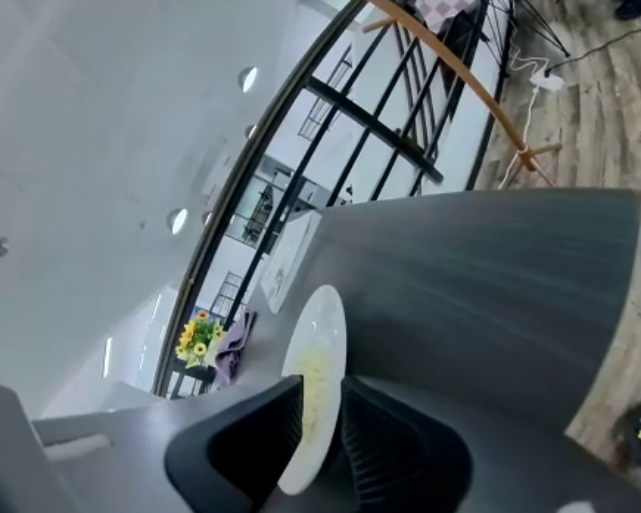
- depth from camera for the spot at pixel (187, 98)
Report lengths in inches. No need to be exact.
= 124
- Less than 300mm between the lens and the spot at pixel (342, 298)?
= yes
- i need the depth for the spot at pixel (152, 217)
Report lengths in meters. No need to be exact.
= 3.90
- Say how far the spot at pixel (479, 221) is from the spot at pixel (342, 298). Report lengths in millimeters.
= 125
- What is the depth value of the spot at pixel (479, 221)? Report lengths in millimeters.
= 102
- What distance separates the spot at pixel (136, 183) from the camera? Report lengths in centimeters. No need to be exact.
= 308
